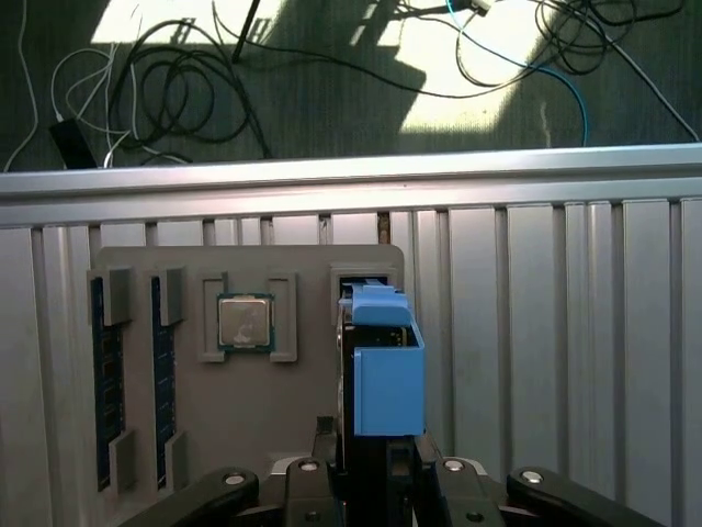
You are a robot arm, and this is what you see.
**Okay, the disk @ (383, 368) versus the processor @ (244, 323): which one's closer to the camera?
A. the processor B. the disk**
B. the disk

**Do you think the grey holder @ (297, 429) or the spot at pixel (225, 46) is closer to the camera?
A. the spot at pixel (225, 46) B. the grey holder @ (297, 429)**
B. the grey holder @ (297, 429)

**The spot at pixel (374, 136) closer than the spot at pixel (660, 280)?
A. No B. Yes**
A. No

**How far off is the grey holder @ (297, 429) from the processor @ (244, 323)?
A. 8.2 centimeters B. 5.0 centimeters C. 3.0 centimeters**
A. 8.2 centimeters

